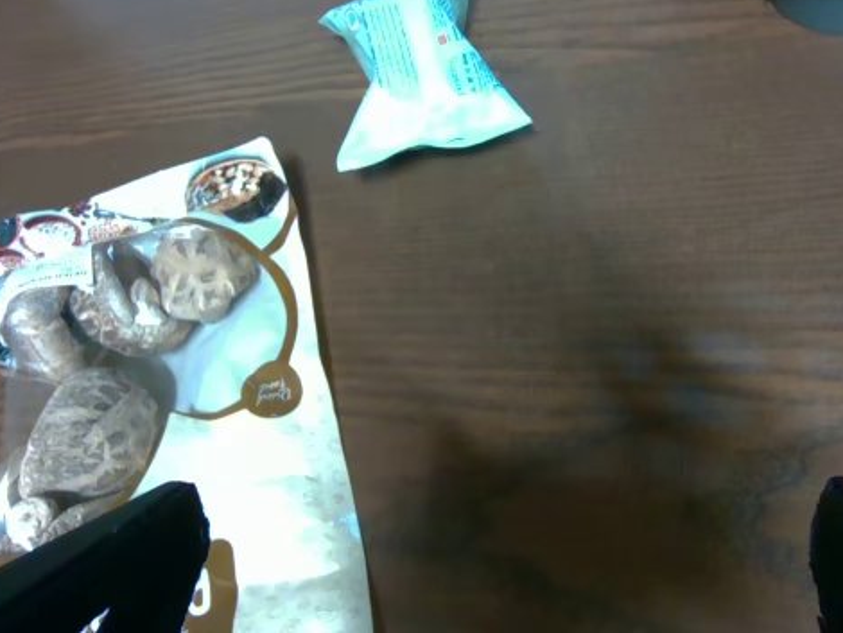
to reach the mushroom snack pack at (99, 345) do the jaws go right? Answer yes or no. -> No
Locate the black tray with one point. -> I can't tell, because I don't see any black tray.
